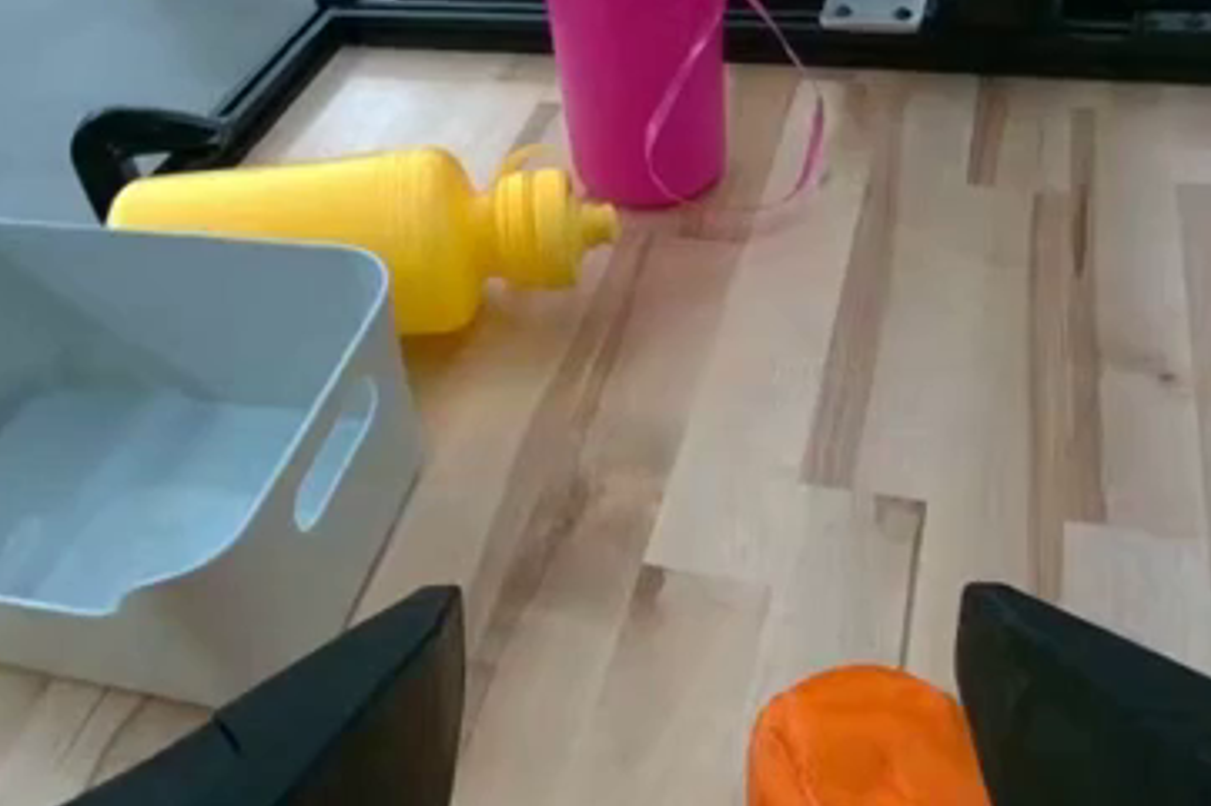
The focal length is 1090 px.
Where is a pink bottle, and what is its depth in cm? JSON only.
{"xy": [637, 8], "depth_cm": 41.9}
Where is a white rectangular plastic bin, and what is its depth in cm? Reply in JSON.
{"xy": [41, 459], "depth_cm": 41.5}
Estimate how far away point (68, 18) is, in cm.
283.2
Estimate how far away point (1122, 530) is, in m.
0.347
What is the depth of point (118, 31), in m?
2.738
